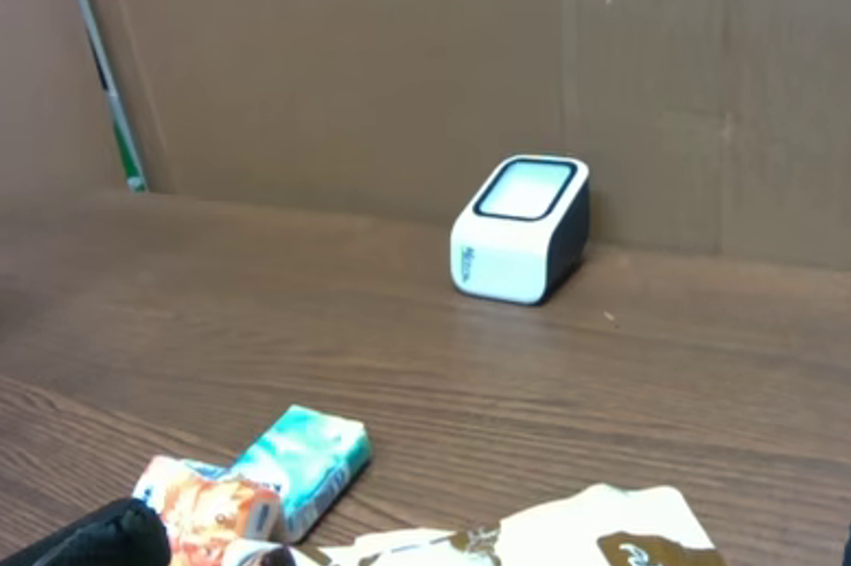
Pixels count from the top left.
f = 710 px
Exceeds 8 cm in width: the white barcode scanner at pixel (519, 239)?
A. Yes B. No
A
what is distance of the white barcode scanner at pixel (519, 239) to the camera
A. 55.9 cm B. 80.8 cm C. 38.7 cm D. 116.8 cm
A
